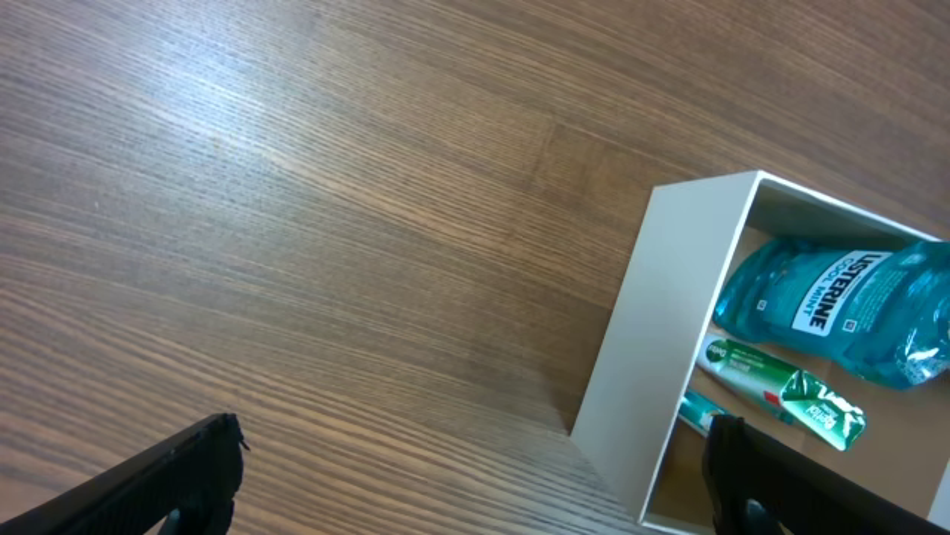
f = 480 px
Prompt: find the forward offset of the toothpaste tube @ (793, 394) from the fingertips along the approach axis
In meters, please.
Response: 0.129 meters

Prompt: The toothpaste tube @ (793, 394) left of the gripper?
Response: No

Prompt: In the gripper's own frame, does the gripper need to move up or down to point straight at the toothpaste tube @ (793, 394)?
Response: Down

